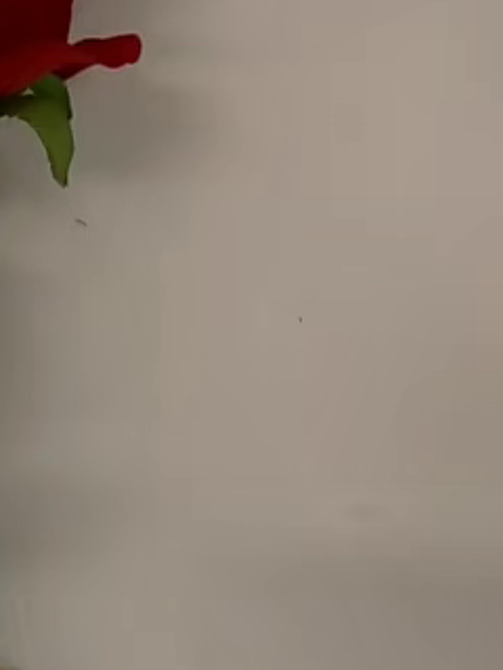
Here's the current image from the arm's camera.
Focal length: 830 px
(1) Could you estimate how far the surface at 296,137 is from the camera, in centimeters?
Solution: 19.6cm
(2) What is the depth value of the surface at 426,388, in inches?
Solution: 8.8in
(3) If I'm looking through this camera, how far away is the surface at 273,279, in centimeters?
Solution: 20.8cm
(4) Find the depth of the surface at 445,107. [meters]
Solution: 0.196m
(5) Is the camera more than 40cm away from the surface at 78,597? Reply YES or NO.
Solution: NO
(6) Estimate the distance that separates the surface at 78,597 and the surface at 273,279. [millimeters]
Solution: 109mm
